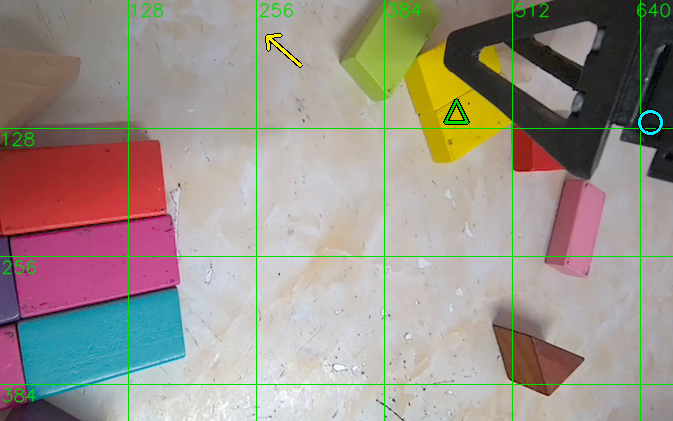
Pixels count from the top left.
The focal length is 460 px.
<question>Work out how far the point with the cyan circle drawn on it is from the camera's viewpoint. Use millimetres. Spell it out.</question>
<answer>One hundred eighty-two millimetres</answer>
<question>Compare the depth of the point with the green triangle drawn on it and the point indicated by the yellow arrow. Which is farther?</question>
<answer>The point with the green triangle drawn on it</answer>
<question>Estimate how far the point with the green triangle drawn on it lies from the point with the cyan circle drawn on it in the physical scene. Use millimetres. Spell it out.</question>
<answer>One hundred four millimetres</answer>
